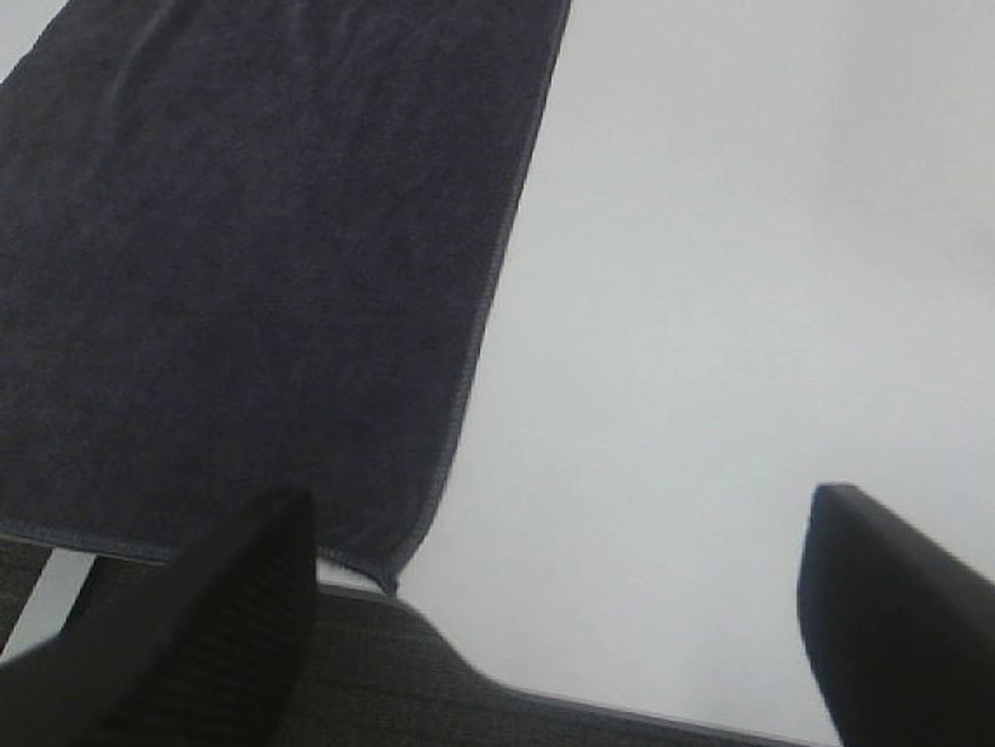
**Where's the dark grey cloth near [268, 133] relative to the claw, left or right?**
Left, that's it.

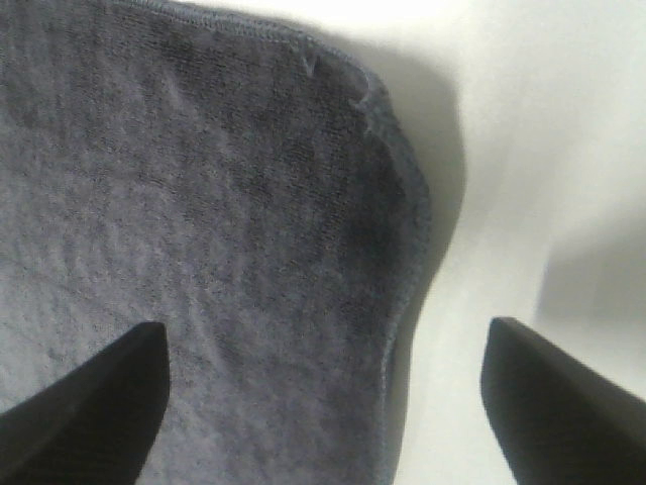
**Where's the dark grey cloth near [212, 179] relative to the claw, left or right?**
Left, that's it.

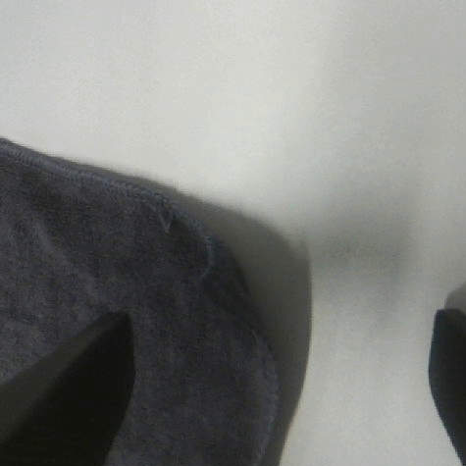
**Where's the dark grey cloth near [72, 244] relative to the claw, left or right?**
Left, that's it.

